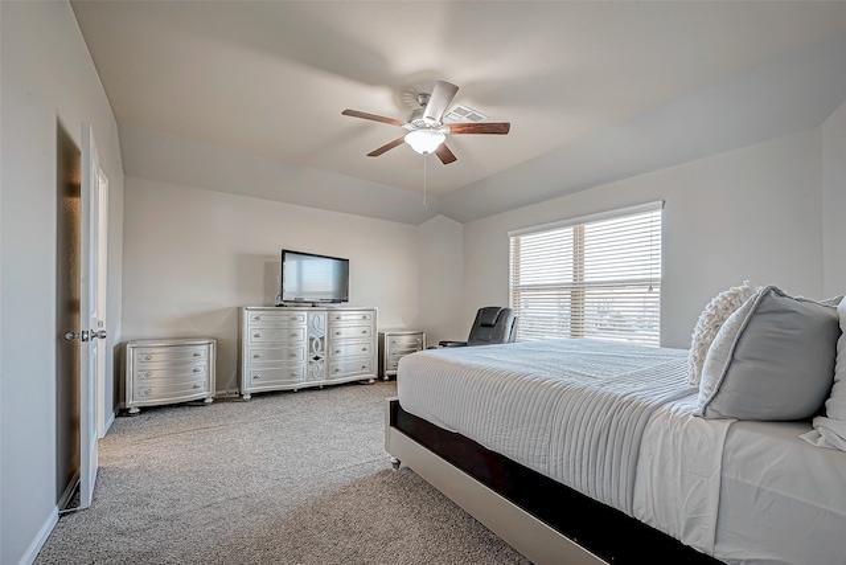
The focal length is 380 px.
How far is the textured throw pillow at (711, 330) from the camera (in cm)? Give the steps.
Edge pixels: (749, 280), (687, 378)
True span ≈ 40.0 cm
Span in the image = √((749 − 687)² + (378 − 280)²) = 116 px
Distance from the camera = focal length × true span / span in the image = 380 × 40.0 / 116 = 131.0 cm
